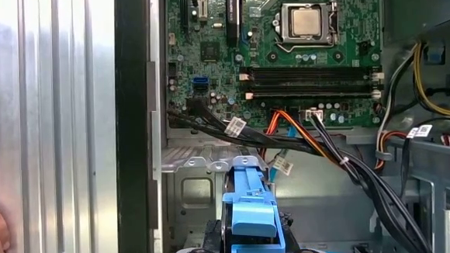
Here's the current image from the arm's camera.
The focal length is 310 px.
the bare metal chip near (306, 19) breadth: 34 millimetres
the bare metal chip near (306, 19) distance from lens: 348 millimetres
